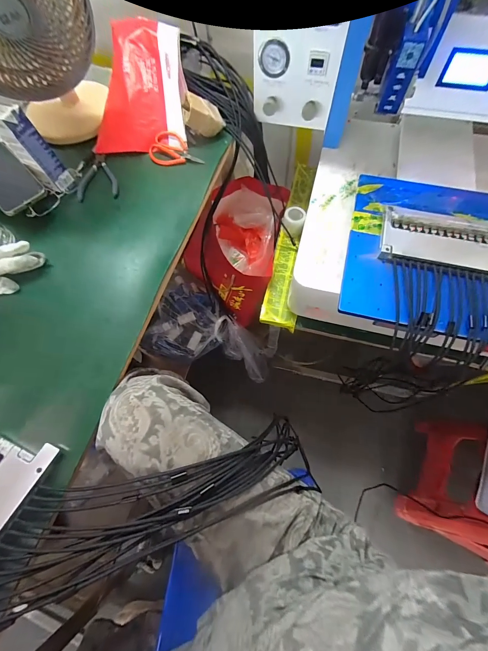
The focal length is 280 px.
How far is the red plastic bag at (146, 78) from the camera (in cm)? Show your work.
Opposite edges: (140, 17), (140, 153)
Real size ≈ 27.1 cm
Size in pixels = 153 - 17 = 136 px
Distance = focal length * real size / size in pixels = 280 * 27.1 / 136 = 55.8 cm
